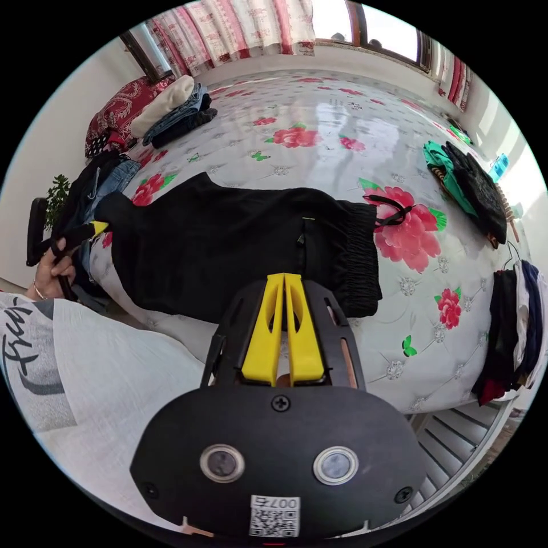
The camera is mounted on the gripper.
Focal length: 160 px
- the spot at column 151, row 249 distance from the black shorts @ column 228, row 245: 19 cm.
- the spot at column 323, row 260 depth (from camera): 21 cm.
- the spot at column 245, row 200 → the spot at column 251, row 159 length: 16 cm.
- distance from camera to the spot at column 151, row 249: 28 cm.
